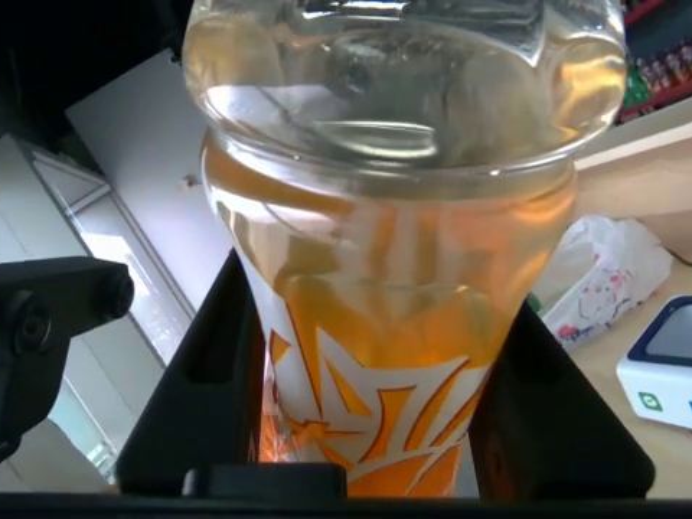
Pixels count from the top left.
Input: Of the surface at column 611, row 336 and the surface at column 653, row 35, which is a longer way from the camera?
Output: Looking at the surface at column 611, row 336 and the surface at column 653, row 35, the one further back is the surface at column 653, row 35.
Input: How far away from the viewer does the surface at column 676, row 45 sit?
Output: Looking through the camera, the surface at column 676, row 45 is about 85.0 in away.
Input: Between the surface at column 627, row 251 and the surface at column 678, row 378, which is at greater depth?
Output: For the surface at column 627, row 251 versus the surface at column 678, row 378, the deeper object is the surface at column 627, row 251.
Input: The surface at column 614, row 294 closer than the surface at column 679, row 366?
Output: No
